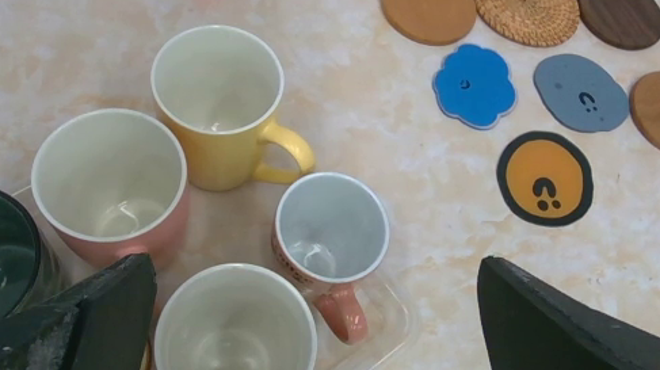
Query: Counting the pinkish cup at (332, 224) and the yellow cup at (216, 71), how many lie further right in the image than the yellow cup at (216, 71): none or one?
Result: one
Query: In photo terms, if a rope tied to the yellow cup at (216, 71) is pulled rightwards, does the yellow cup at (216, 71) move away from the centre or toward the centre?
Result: toward the centre
